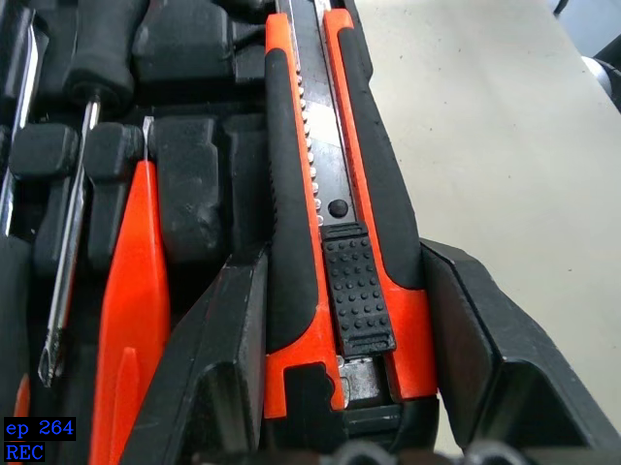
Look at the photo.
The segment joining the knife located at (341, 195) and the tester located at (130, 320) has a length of 6.1cm.
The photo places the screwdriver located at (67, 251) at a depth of 10.3cm.
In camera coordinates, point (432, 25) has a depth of 17.4cm.
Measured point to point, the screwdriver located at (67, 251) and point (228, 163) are 5.1cm apart.
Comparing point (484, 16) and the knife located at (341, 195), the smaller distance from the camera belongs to the knife located at (341, 195).
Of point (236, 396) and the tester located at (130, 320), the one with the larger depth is the tester located at (130, 320).
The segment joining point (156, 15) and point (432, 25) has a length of 11.8cm.
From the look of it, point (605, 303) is 12.7cm from the camera.
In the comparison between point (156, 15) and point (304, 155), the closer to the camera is point (304, 155).
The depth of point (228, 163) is 11.9cm.
